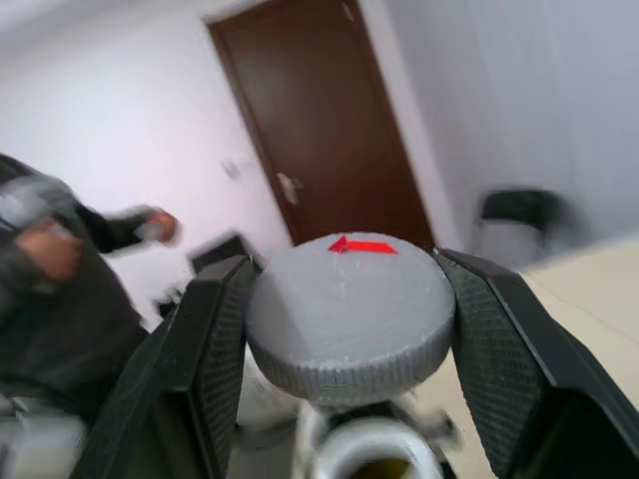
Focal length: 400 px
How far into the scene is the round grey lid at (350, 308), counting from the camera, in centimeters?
8.7

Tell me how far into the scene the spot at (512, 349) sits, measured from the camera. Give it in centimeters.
6.5

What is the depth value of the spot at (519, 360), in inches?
2.5

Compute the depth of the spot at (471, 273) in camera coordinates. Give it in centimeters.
8.3

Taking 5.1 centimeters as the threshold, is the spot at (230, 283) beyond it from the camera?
Yes.

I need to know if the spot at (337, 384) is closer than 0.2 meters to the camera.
Yes.

